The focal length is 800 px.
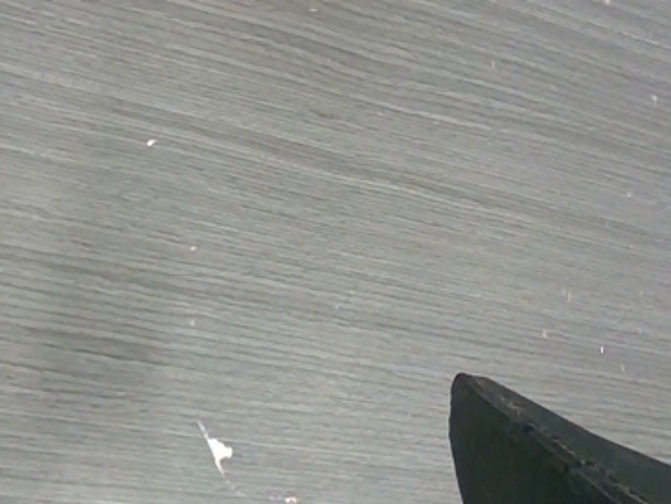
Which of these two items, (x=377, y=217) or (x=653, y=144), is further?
(x=653, y=144)

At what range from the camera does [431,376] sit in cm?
36.2

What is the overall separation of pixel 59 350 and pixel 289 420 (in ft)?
0.33

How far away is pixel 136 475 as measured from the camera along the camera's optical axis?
303 millimetres

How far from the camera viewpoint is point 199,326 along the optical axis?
0.32 meters

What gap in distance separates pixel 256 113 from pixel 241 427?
0.13 meters

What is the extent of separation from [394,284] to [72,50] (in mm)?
167

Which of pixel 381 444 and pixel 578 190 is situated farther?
pixel 578 190

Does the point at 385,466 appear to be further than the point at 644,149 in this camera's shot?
No

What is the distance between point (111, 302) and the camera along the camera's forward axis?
0.998 feet

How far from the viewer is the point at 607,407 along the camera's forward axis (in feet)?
1.32

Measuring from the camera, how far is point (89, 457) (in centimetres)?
29.6

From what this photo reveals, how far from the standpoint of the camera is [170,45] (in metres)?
0.32

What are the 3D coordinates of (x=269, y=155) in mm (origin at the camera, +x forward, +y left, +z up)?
(337, 29, 40)

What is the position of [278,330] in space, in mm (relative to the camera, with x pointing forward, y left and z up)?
(333, 25, -33)

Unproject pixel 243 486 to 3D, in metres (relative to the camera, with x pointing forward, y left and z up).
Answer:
(0.322, 0.038, -0.097)

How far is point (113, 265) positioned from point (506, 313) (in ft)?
0.60

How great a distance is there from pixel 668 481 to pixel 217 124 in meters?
0.26

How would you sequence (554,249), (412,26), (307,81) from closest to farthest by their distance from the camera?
(307,81), (412,26), (554,249)

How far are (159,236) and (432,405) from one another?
144 millimetres

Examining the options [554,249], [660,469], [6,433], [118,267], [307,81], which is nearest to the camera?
[660,469]

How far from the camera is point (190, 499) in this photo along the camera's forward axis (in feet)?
1.02

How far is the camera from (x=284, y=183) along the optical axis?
0.34 m
